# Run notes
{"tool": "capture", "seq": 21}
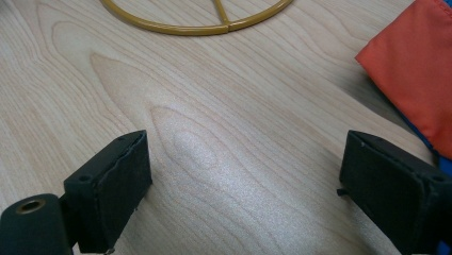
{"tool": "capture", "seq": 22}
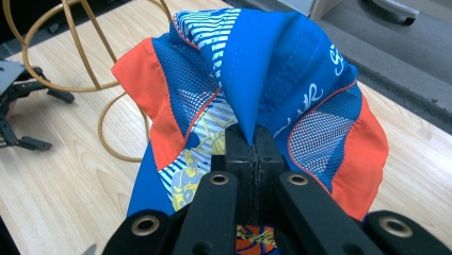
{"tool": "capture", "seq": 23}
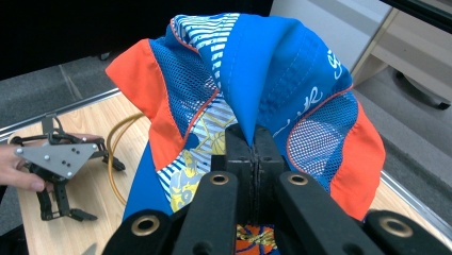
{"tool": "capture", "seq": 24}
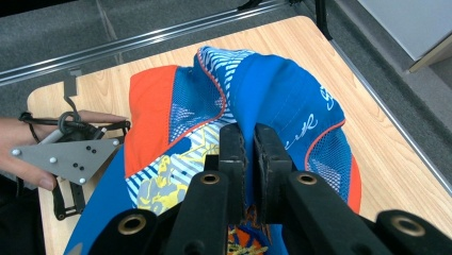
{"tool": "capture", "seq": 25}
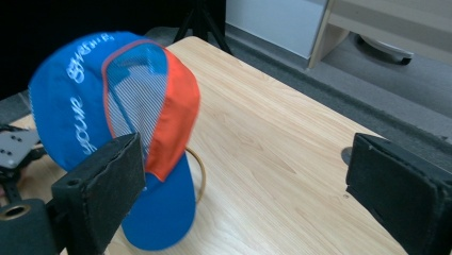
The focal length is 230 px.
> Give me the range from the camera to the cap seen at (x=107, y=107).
7.4 in
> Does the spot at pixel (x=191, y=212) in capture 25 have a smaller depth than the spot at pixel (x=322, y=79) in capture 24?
yes
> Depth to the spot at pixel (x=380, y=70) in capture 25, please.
61.9 in
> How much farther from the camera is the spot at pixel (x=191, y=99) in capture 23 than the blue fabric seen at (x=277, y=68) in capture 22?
0.8 in
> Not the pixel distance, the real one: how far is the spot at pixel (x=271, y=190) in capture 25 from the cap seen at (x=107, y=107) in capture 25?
11.2 in
